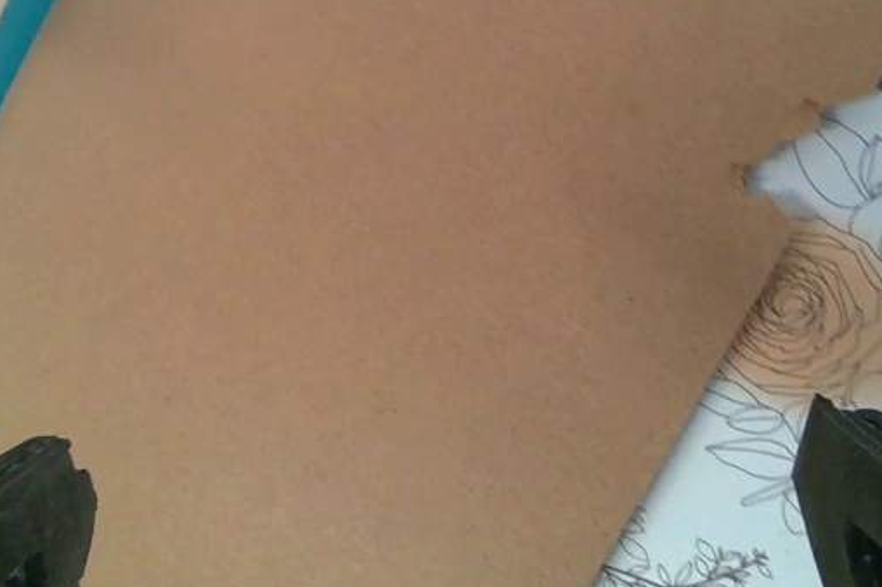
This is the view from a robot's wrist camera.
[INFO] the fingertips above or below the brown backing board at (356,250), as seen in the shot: below
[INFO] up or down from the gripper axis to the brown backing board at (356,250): down
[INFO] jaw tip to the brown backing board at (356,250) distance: 12.6 cm
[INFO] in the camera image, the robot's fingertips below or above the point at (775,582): above
